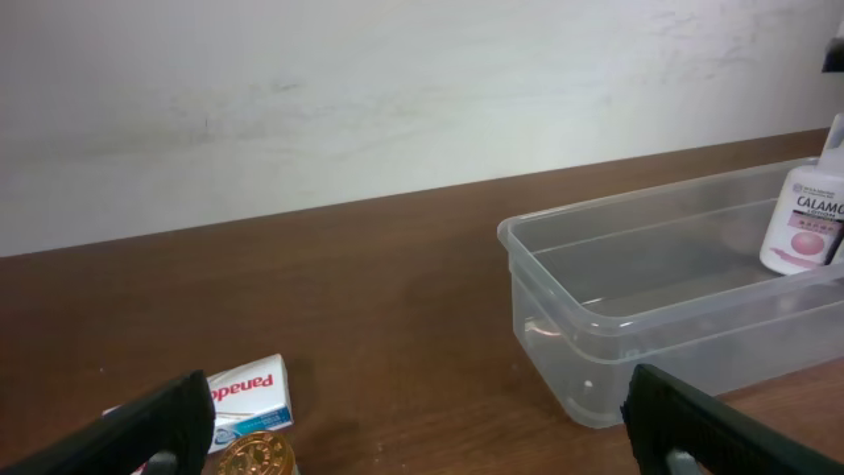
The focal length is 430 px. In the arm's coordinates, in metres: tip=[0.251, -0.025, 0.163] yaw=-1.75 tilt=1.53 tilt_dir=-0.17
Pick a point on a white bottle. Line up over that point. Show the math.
White bottle: pixel (805, 235)
Going straight down, the gripper lands: below the picture
Error right in the picture ~ 0.316 m
Error up in the picture ~ 0.252 m
Picture right, in the arm's axes = (cos(yaw), sin(yaw)) = (cos(-1.75), sin(-1.75)) = (-0.178, -0.984)
Picture up, in the arm's axes = (-sin(yaw), cos(yaw)) = (0.984, -0.178)
Move = error right * picture right + error up * picture up = 0.316 * (-0.178, -0.984) + 0.252 * (0.984, -0.178) = (0.192, -0.356) m
Goal = tip + move = (0.251, -0.025) + (0.192, -0.356) = (0.443, -0.381) m
Length of the move = sqrt(0.192**2 + (-0.356)**2) = 0.404 m
Lined up already (within 0.02 m)? 0.404 >= 0.02, so no
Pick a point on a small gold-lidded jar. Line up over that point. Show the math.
Small gold-lidded jar: pixel (259, 454)
Going straight down, the gripper lands: below the picture
Error right in the picture ~ -0.095 m
Error up in the picture ~ 0.072 m
Picture right, in the arm's axes = (cos(yaw), sin(yaw)) = (cos(-1.75), sin(-1.75)) = (-0.178, -0.984)
Picture up, in the arm's axes = (-sin(yaw), cos(yaw)) = (0.984, -0.178)
Move = error right * picture right + error up * picture up = -0.095 * (-0.178, -0.984) + 0.072 * (0.984, -0.178) = (0.088, 0.081) m
Goal = tip + move = (0.251, -0.025) + (0.088, 0.081) = (0.339, 0.056) m
Length of the move = sqrt(0.088**2 + 0.081**2) = 0.120 m
Lined up already (within 0.02 m)? 0.120 >= 0.02, so no
